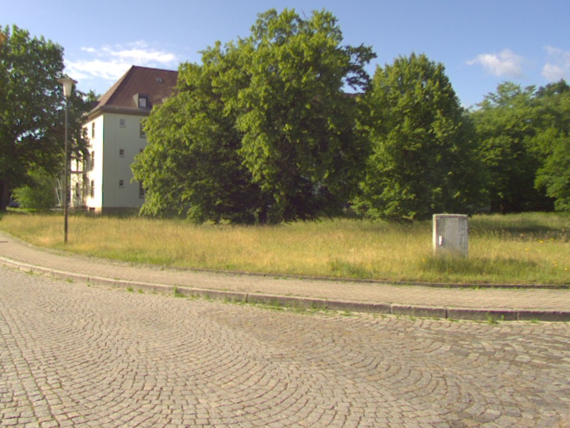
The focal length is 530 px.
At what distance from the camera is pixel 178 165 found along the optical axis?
2465cm

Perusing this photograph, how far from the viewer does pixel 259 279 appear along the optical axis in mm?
10567

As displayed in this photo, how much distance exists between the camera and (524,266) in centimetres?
1080

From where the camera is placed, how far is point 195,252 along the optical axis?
1237 cm

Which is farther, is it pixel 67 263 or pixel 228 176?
pixel 228 176

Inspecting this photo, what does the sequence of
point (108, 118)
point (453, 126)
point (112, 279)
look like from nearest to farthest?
point (112, 279) < point (453, 126) < point (108, 118)

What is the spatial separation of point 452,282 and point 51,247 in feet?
38.9

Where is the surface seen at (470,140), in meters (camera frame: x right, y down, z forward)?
(12.79, -5.06, 39.81)

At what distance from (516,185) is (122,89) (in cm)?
4737

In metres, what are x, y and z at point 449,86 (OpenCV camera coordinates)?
(11.47, -8.86, 39.88)

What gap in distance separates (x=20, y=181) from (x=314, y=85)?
35203 mm

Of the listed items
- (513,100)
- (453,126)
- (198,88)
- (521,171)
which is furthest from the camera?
(513,100)

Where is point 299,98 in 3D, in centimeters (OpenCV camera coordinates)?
(76, -623, 2961)

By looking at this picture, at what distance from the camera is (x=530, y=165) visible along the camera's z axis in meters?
65.1

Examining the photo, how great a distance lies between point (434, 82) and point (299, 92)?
59.2 feet

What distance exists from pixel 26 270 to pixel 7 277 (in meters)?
1.31

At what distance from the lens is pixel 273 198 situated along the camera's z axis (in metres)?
28.9

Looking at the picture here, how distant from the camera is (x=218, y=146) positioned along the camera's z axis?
2966 centimetres

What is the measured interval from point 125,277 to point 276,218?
60.4 feet

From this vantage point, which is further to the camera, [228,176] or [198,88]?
[228,176]

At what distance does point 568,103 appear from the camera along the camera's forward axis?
74196 mm

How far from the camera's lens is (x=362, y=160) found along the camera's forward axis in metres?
26.6

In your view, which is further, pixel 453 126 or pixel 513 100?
pixel 513 100
